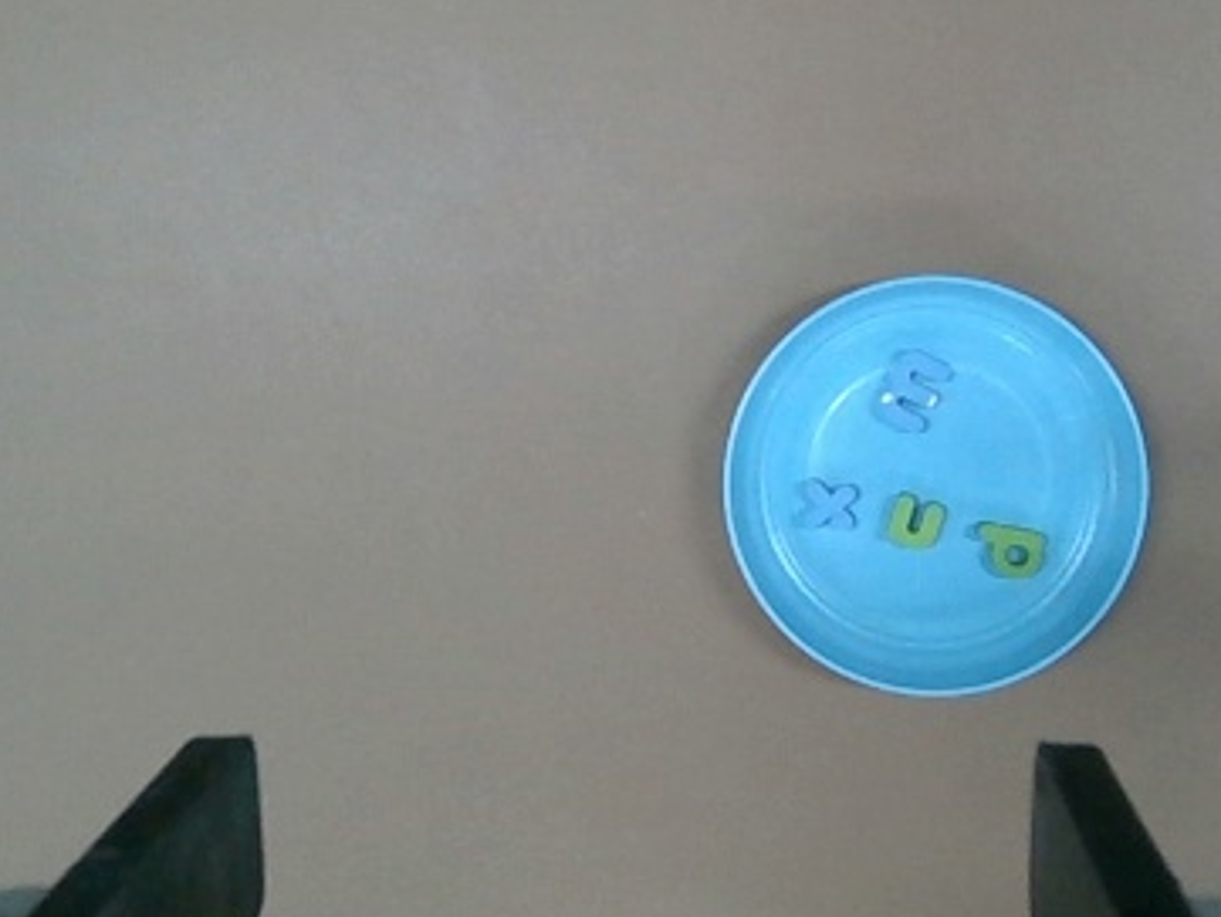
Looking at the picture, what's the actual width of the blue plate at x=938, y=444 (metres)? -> I'd put it at 0.200 m.
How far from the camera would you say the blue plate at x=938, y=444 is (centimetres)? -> 64.1 cm from the camera.
